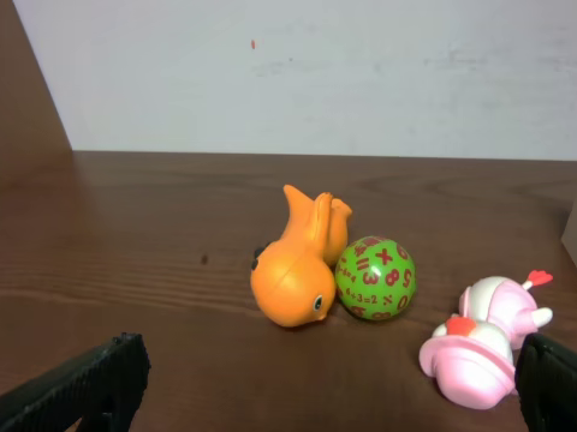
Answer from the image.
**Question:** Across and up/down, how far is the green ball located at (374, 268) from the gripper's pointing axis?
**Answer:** right: 3.7 centimetres, down: 9.3 centimetres

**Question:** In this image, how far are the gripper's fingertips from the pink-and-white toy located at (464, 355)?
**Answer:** 18.2 centimetres

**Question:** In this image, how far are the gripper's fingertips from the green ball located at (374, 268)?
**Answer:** 20.4 centimetres

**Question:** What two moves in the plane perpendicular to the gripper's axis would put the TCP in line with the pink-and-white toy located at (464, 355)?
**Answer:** right: 8.8 centimetres, down: 11.4 centimetres

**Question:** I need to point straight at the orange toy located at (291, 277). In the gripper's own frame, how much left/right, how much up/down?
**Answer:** left: 2.5 centimetres, down: 9.9 centimetres

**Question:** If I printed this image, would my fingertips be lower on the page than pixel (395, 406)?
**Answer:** no

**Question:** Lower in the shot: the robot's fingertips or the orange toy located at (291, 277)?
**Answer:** the robot's fingertips

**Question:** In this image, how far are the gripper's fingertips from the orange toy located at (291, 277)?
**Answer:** 20.1 centimetres

